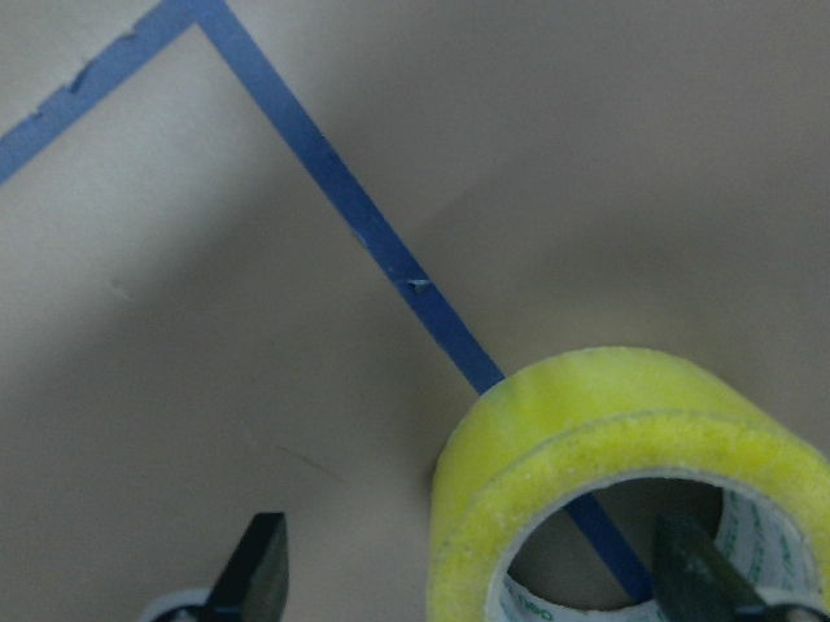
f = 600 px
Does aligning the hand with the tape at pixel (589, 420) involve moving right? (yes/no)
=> Yes
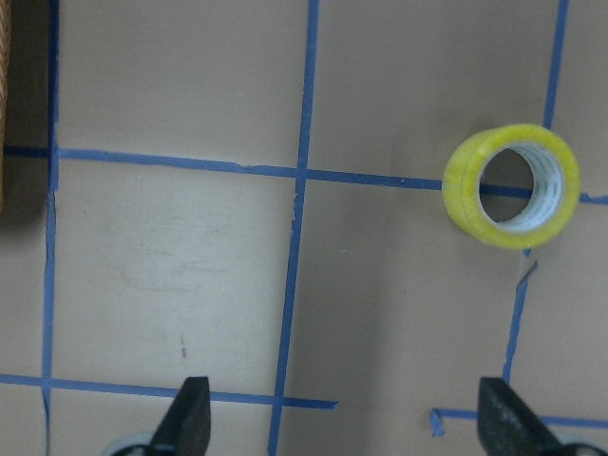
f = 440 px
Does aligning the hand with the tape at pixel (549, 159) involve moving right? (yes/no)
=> Yes
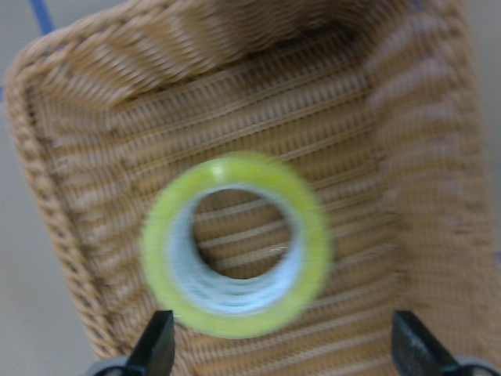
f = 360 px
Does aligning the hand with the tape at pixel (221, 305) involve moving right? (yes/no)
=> No
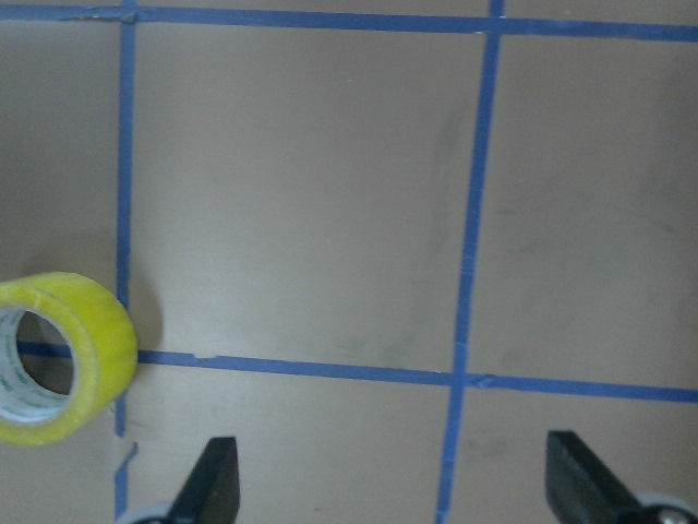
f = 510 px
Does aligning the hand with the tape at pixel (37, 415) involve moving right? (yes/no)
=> No
